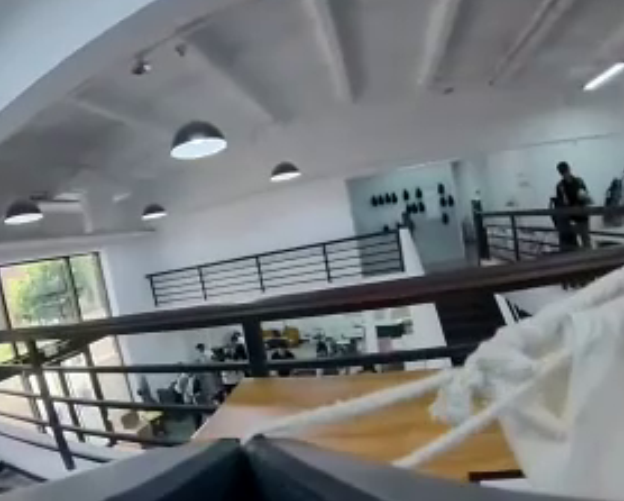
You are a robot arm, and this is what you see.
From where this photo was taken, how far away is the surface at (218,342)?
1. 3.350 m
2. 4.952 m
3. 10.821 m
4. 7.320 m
4
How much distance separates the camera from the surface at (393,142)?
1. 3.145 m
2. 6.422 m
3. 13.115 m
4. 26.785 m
2
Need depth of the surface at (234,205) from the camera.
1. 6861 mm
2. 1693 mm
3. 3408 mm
1
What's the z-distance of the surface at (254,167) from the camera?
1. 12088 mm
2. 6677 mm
2
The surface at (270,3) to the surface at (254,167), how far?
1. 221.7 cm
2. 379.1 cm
2
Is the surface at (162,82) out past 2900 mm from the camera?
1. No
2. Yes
2
